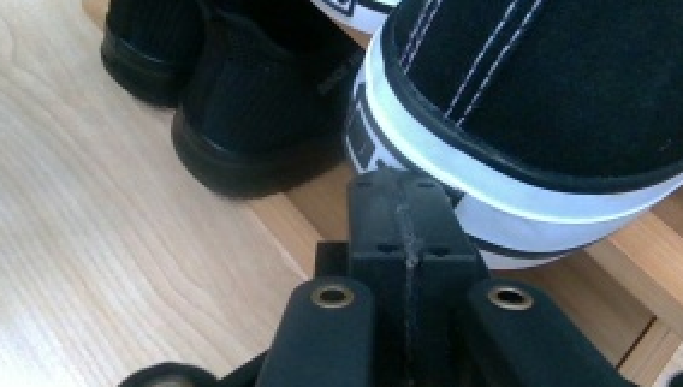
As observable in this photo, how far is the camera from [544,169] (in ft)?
0.410

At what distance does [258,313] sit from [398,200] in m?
0.225

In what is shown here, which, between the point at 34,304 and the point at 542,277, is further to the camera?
the point at 542,277

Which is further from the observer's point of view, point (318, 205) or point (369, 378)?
point (318, 205)

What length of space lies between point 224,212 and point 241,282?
49mm

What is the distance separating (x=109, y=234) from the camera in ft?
1.025

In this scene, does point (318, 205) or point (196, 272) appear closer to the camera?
point (196, 272)

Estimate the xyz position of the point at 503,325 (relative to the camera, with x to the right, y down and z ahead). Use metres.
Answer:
(0.021, 0.017, 0.067)

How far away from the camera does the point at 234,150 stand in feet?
0.986

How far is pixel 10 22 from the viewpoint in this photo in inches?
15.09

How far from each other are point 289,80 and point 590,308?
0.795 ft

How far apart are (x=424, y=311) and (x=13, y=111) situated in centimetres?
35.8

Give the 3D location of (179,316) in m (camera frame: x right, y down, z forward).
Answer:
(-0.092, 0.069, 0.295)

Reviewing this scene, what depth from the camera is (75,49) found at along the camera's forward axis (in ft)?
1.255

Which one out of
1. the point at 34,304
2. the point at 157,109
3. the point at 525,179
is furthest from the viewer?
the point at 157,109

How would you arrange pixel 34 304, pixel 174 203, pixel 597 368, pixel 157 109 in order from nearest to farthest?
pixel 597 368 → pixel 34 304 → pixel 174 203 → pixel 157 109

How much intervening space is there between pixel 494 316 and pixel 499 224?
5.0 centimetres

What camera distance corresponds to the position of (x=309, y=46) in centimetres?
27.8

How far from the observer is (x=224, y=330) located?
0.969 ft

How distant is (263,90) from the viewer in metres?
0.278

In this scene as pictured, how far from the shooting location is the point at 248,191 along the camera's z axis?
326 mm

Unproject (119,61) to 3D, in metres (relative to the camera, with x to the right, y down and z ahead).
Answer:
(-0.142, -0.084, 0.331)

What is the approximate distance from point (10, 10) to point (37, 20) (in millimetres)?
21
